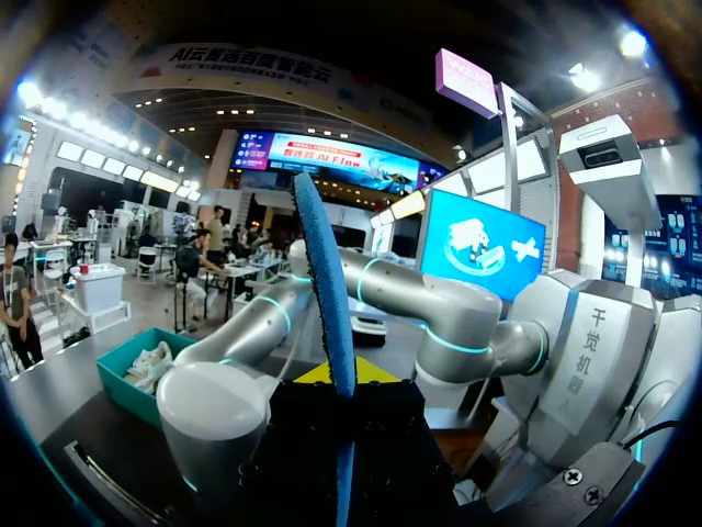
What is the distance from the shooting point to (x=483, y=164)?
2972mm

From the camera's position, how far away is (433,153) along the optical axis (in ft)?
15.460

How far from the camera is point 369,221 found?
6.370 metres

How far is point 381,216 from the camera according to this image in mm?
6406

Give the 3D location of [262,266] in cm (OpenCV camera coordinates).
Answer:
(-157.1, -4.9, 401.7)

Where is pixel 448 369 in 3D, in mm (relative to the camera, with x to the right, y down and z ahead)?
(162, 164, 331)

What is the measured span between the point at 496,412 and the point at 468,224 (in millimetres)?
1785

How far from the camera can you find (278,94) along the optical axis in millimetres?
3643

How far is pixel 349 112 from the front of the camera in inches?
160.37

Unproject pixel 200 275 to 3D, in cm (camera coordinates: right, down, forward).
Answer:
(-224.5, 9.1, 298.3)

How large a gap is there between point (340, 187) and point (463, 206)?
5072 mm

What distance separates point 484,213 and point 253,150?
625.4 centimetres

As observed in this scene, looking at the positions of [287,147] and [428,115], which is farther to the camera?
[287,147]

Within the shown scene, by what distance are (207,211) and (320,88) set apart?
13.934ft

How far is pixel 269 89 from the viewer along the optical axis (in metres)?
3.553

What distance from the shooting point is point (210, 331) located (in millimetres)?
2550

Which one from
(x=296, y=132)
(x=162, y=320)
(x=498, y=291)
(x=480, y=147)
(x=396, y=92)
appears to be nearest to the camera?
(x=498, y=291)

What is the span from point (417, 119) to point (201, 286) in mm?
5444

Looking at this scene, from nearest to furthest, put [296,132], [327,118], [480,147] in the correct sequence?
1. [480,147]
2. [327,118]
3. [296,132]

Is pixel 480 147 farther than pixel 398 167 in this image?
No

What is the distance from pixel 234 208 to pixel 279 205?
1273mm

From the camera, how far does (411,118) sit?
171.00 inches
